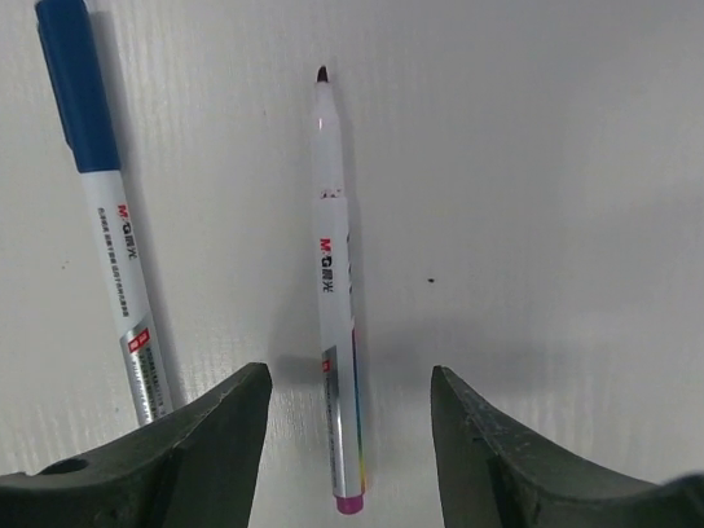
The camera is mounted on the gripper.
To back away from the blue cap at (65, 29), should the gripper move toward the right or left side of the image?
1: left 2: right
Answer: 2
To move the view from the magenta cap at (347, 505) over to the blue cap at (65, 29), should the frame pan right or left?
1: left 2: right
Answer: 1
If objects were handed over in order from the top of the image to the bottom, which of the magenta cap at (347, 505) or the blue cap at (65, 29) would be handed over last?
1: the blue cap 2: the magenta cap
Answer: 2
